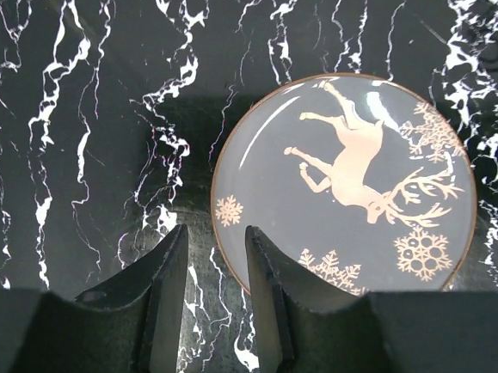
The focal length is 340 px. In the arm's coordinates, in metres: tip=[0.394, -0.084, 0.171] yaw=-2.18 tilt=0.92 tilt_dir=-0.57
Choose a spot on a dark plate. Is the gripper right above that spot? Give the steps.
Dark plate: pixel (344, 165)
Spot straight below the gripper: (229, 223)
Error right in the image: about 0.098 m
Error up in the image: about 0.050 m
Image right, in the arm's axes = (cos(yaw), sin(yaw)) = (cos(-2.18), sin(-2.18)) = (-0.572, -0.820)
Image up, in the arm's axes = (-sin(yaw), cos(yaw)) = (0.820, -0.572)
Move = error right * image right + error up * image up = 0.098 * (-0.572, -0.820) + 0.050 * (0.820, -0.572) = (-0.015, -0.109) m
New position = tip + move = (0.394, -0.084) + (-0.015, -0.109) = (0.379, -0.193) m
Length of the move = sqrt((-0.015)^2 + (-0.109)^2) = 0.110 m
Lined up (within 0.02 m)? 0.110 >= 0.02, so no
